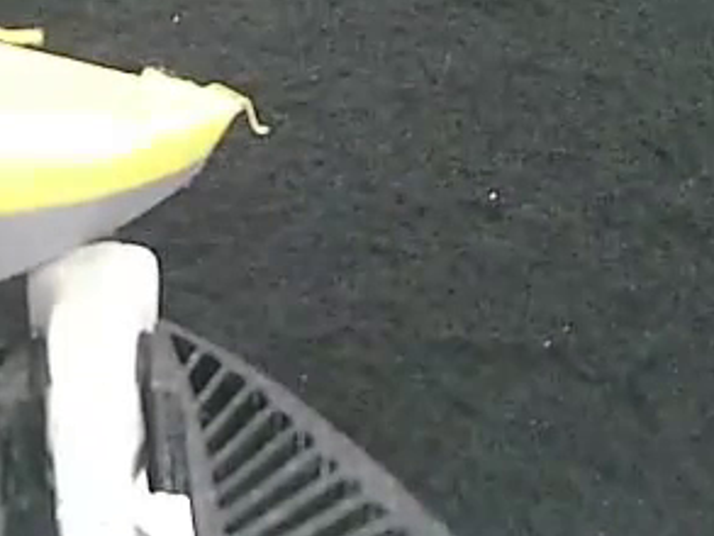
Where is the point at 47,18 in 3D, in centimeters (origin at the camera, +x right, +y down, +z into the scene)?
(-6.5, -5.3, 22.6)

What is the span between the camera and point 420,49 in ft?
0.818

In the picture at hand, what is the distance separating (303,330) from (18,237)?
0.127m

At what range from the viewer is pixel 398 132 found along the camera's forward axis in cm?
24.2

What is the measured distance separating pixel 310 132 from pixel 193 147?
0.118 metres

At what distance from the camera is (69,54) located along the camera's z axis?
0.225 meters

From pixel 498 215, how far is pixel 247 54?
6.3 cm

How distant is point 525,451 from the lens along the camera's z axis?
0.746ft

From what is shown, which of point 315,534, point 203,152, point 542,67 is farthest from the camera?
point 542,67

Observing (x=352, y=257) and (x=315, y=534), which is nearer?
(x=315, y=534)

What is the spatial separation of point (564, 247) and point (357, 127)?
50 mm

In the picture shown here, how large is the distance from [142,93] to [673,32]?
183mm

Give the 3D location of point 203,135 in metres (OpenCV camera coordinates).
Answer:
(-0.017, -0.015, 0.121)

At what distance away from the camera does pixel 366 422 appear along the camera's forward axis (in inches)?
8.66

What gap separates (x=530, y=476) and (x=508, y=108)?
7.9 centimetres

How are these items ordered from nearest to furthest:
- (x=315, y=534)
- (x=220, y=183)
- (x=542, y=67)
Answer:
(x=315, y=534), (x=220, y=183), (x=542, y=67)

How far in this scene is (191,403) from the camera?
11.7cm

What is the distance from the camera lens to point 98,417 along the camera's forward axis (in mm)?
119

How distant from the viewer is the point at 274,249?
0.739 ft

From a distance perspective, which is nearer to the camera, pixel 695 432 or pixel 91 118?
pixel 91 118

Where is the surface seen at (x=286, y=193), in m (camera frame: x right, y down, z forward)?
(-0.014, -0.015, 0.230)

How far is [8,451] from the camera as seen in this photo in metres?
0.108

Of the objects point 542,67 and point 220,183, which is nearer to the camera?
point 220,183
